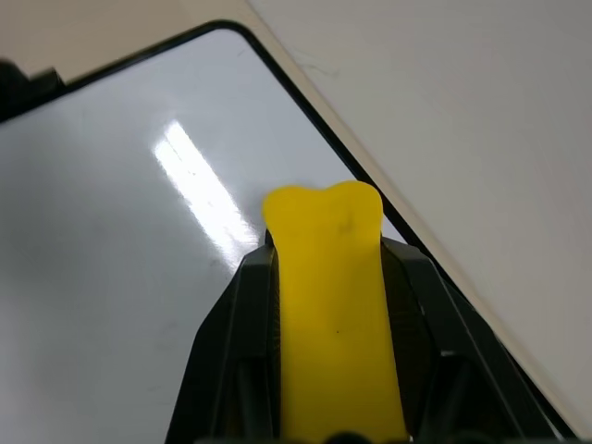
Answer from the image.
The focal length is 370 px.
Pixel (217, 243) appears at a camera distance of 10.8 cm.
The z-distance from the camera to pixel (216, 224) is 11.0 cm.
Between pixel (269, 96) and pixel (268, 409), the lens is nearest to pixel (268, 409).
